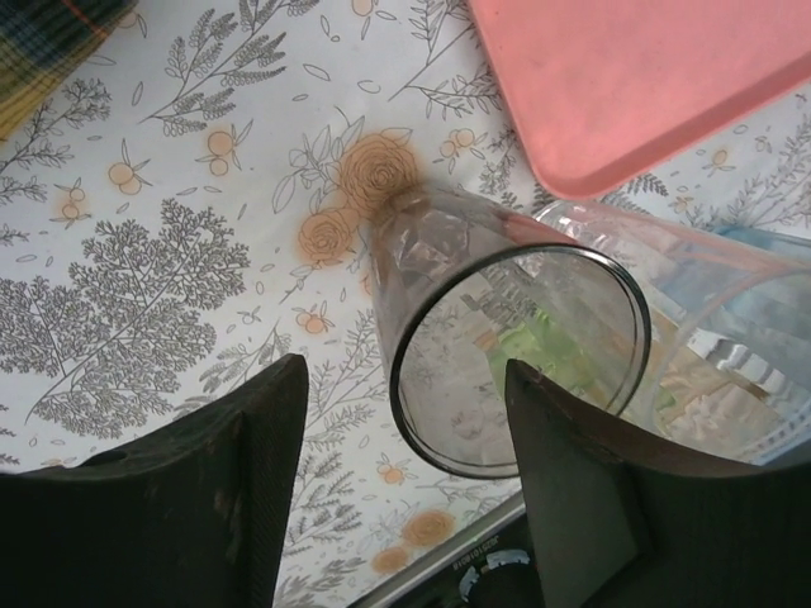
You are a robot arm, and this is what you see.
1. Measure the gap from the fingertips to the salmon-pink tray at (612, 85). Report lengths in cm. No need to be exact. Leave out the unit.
20
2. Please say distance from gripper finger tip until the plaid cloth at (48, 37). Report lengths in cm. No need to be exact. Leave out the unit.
17
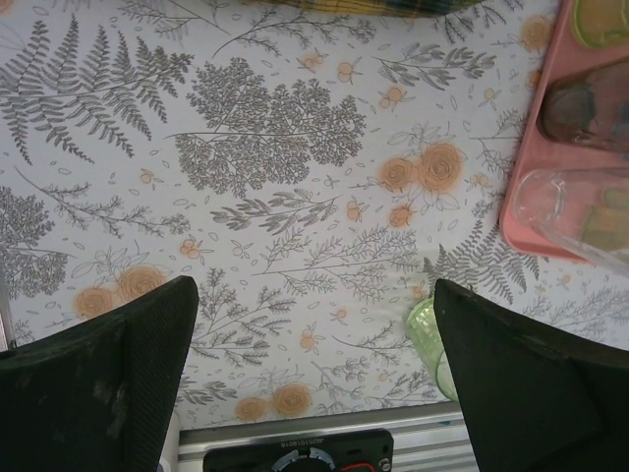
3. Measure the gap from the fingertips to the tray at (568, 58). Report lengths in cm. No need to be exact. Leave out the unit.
35
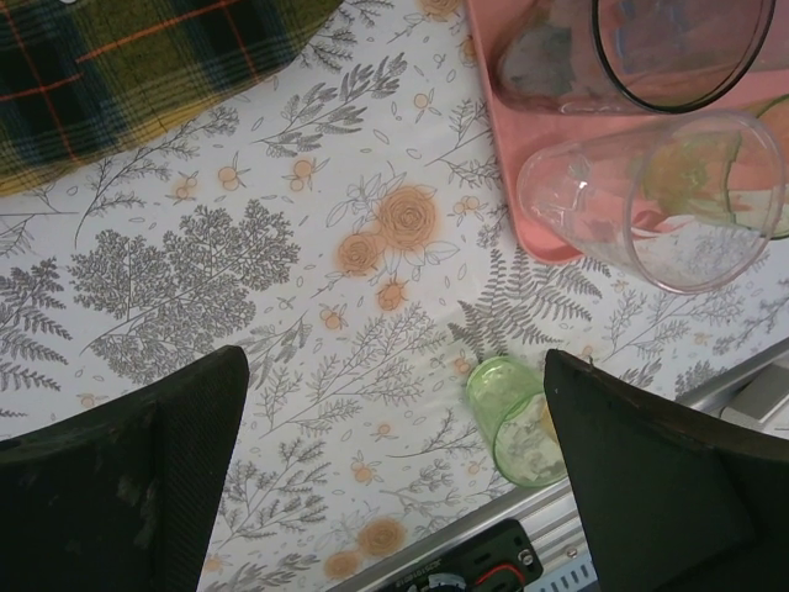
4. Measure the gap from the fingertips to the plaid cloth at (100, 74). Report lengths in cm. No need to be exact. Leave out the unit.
23
